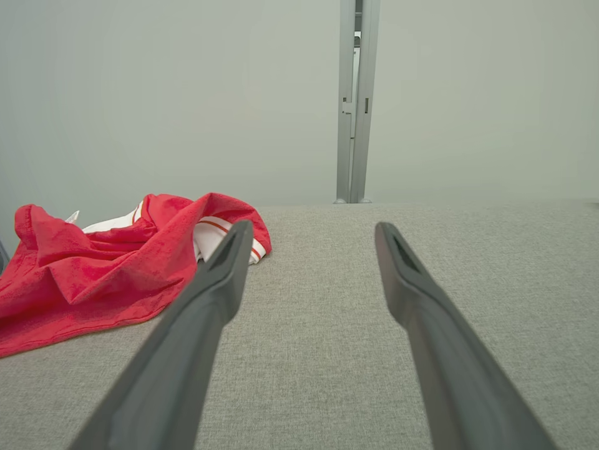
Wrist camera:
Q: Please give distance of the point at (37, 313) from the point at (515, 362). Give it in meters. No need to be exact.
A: approx. 0.42m
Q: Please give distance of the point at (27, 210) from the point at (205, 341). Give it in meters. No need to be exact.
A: approx. 0.43m
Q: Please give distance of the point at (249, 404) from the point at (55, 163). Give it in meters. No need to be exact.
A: approx. 0.85m
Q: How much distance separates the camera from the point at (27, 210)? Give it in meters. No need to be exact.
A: approx. 0.36m
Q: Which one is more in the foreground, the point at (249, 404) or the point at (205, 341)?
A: the point at (205, 341)
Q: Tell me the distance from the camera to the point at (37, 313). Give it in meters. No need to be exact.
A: approx. 0.28m
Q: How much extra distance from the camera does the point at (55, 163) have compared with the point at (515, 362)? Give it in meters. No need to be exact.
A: approx. 0.53m
